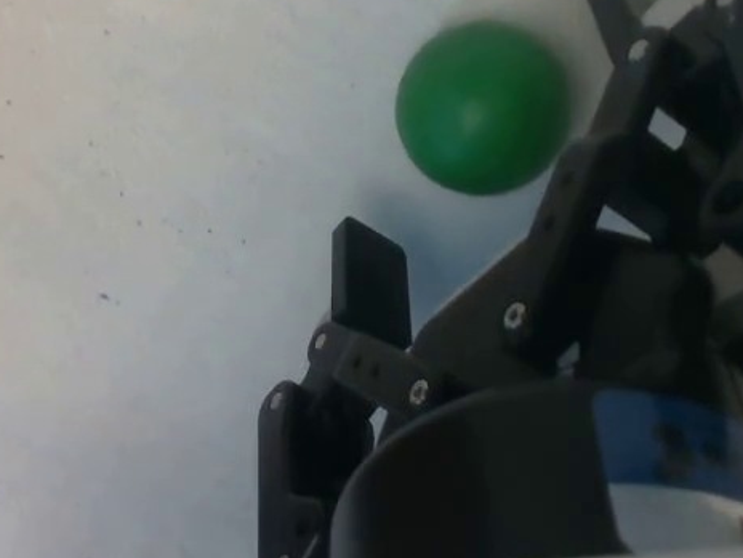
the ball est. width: 4.3 cm
